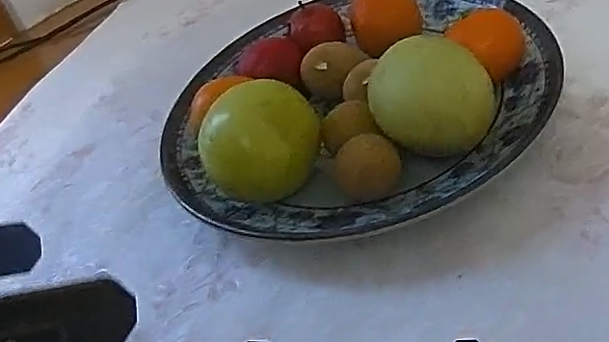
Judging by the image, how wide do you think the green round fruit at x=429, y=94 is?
About 0.045 meters
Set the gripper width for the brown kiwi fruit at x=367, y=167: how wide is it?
About 0.024 meters
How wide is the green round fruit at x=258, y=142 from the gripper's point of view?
About 0.045 meters
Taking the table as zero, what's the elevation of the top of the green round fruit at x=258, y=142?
About 0.046 meters
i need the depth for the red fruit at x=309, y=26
About 0.267 meters
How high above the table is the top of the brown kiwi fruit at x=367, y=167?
About 0.026 meters
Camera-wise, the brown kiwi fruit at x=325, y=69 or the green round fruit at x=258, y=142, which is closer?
The green round fruit
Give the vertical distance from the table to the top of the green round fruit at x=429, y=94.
About 0.045 meters
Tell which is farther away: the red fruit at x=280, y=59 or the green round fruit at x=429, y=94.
The red fruit
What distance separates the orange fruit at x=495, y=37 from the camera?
About 0.225 meters
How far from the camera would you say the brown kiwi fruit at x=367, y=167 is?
About 0.204 meters
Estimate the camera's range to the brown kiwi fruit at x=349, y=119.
About 0.220 meters
